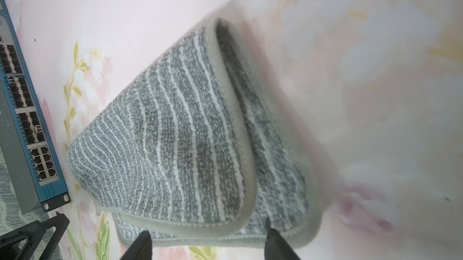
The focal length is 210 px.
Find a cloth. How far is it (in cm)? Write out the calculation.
Position in the image: (183, 160)
Endpoints: (139, 75), (235, 244)
Size in pixels = sqrt((235 - 139)**2 + (244 - 75)**2) = 194 px
True size ~ 13.3 cm
Distance = focal length * true size / size in pixels = 210 * 13.3 / 194 = 14.4 cm
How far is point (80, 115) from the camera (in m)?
0.292
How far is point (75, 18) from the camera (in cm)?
24.9
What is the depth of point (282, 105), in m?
0.116
